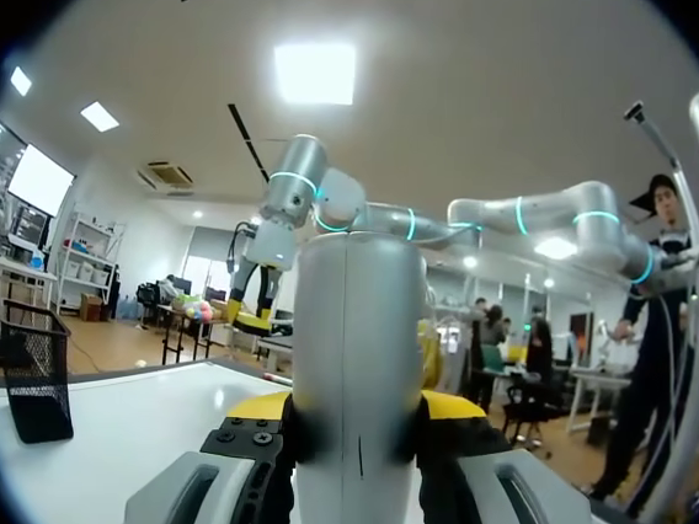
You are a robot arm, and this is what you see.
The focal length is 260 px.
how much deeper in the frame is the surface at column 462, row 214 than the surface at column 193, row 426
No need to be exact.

0.44 metres.

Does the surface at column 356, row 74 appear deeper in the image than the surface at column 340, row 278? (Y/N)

Y.

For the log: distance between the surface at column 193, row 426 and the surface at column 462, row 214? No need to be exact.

0.74 metres.

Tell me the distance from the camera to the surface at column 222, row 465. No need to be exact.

0.05 metres.

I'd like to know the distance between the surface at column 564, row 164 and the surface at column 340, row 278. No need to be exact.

2.86 metres.

